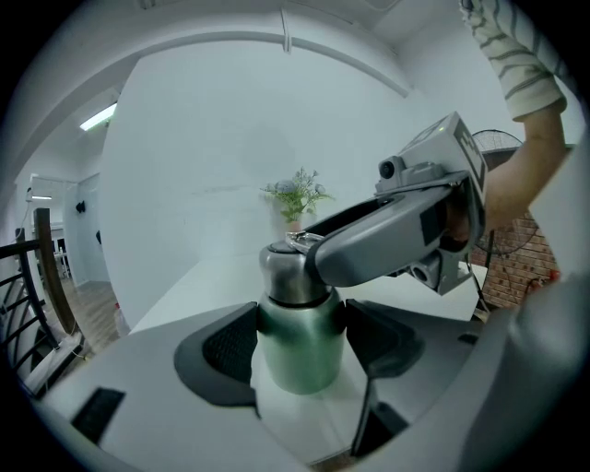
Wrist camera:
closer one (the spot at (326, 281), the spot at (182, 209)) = the spot at (326, 281)
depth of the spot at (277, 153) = 22 in
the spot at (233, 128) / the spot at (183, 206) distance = 15 in
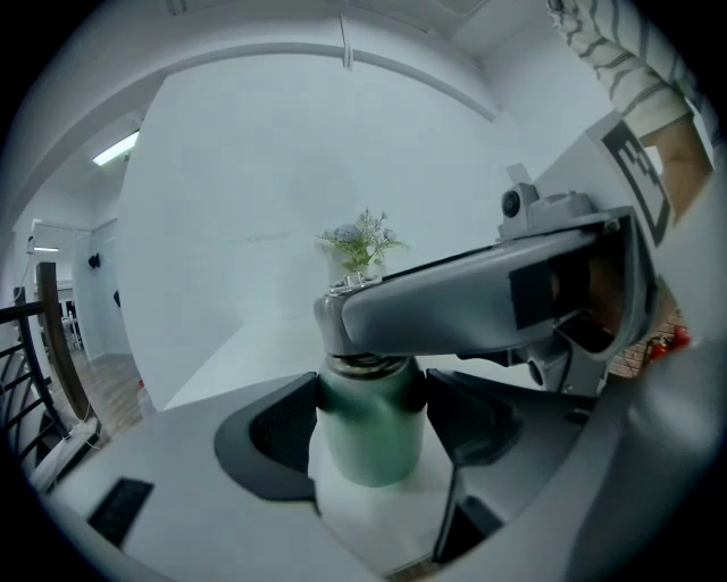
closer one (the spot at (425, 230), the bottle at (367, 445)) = the bottle at (367, 445)
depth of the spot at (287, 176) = 20 in
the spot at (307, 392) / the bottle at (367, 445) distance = 2 in
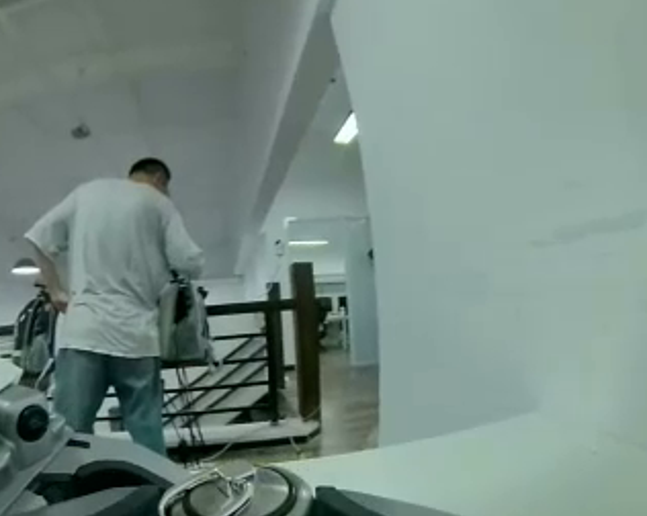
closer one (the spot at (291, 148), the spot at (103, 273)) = the spot at (103, 273)
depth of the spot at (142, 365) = 36 in
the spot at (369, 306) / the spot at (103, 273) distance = 167 in
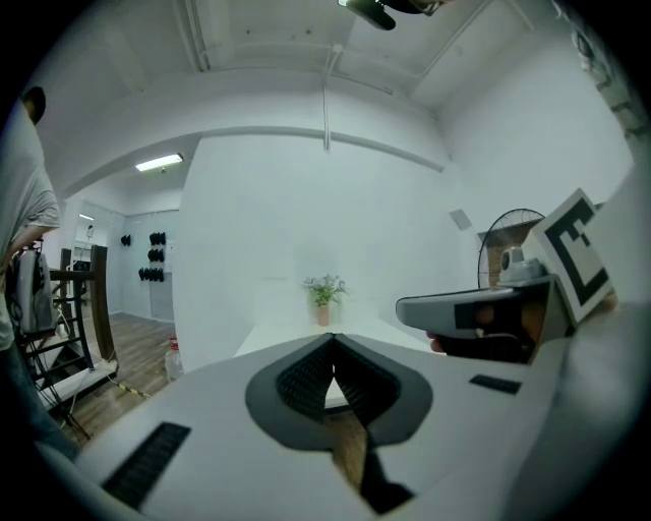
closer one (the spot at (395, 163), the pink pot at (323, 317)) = the pink pot at (323, 317)
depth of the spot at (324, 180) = 40 in
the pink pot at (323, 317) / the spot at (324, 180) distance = 36 in
